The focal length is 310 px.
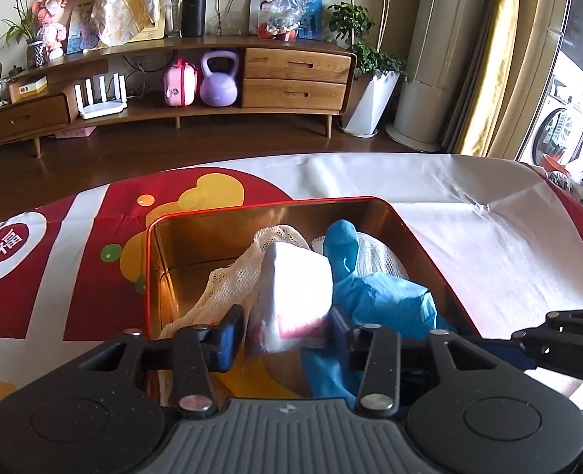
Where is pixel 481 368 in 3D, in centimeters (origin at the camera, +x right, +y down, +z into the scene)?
(5.4, 3.7, 6.9)

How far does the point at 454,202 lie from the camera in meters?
0.373

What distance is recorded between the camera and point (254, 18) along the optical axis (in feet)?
4.237

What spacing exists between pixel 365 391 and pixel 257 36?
161.8cm

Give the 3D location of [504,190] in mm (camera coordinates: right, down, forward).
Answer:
(319, -70, 379)

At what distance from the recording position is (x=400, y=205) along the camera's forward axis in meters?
0.345

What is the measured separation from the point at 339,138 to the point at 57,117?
1452 mm

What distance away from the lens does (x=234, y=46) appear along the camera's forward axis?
1144 millimetres

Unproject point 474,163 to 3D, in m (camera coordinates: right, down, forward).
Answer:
(0.302, -0.120, 0.435)

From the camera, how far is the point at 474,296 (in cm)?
25.9

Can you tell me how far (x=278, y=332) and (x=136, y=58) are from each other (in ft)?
5.634

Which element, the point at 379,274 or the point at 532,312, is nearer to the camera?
the point at 379,274

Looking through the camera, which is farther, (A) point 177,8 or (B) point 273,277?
(A) point 177,8

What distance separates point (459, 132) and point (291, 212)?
157.4 cm

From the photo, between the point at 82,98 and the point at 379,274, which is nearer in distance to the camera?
the point at 379,274

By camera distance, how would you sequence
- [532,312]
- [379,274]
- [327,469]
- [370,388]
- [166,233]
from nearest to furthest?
[327,469] < [370,388] < [379,274] < [166,233] < [532,312]

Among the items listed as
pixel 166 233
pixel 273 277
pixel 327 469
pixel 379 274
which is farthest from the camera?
pixel 166 233

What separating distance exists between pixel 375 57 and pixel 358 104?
0.277 m

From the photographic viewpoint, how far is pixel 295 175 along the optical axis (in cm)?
36.3

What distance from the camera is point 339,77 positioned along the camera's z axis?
4.358 feet

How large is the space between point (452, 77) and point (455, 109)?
7.14 inches

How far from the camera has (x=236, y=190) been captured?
329mm

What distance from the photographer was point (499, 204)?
1.212 ft
